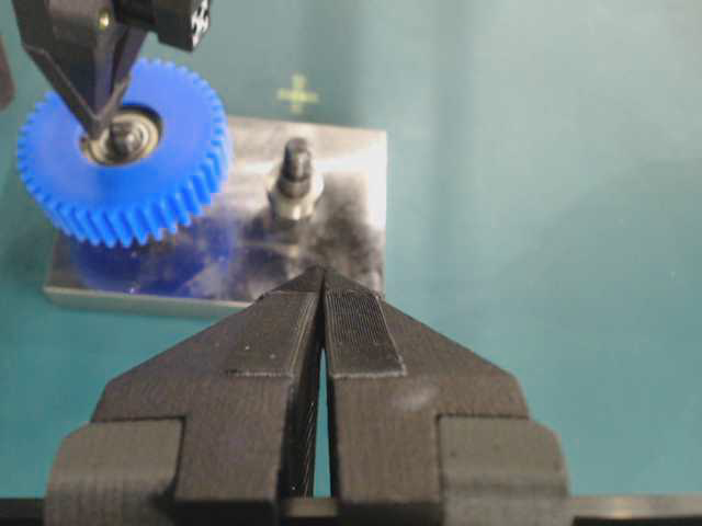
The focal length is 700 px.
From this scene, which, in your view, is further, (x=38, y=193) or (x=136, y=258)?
(x=136, y=258)

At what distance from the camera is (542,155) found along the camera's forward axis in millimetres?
379

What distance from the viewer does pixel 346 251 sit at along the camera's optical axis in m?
0.323

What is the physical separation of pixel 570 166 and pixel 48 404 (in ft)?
0.942

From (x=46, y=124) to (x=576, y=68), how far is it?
29.1 cm

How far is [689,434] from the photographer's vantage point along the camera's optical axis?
0.326 metres

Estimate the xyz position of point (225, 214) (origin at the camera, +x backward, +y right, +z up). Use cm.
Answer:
(-32.4, -5.2, 2.1)

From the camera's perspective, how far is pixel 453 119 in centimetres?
38.3

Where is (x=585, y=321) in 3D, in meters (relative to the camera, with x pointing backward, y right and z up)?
(-0.343, 0.121, -0.031)

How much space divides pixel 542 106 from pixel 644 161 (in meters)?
0.063

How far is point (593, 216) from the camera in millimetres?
368

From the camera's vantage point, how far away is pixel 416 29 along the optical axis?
0.405 metres

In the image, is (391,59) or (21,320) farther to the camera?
(391,59)

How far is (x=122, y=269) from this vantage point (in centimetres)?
30.9

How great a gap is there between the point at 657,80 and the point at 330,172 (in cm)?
21.4

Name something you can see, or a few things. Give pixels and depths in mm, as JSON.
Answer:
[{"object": "flat bright-blue toothed large gear", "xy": [123, 153], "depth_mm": 279}, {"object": "spare silvery post", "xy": [293, 175], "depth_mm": 288}]

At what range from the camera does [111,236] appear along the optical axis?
0.281m

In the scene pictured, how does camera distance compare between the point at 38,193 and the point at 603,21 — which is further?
the point at 603,21
